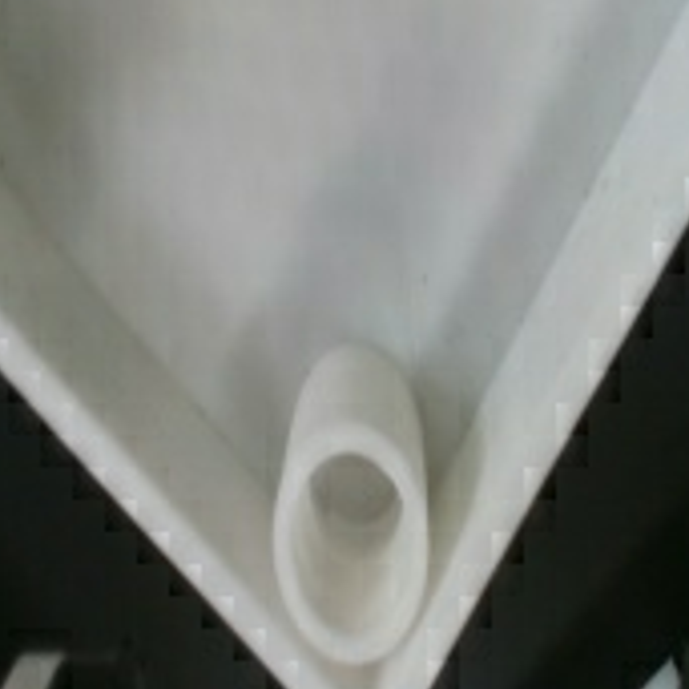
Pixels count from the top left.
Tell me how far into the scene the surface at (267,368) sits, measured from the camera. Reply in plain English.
Looking through the camera, the surface at (267,368) is about 0.156 metres away.

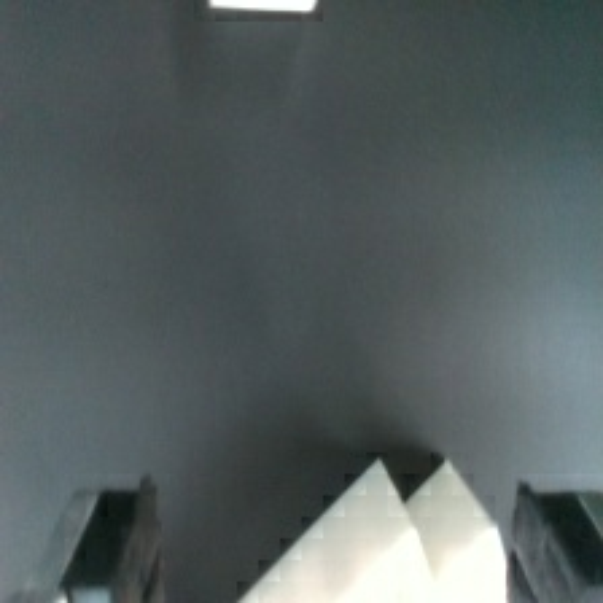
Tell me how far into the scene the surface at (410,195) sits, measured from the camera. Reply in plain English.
Looking through the camera, the surface at (410,195) is about 0.140 metres away.

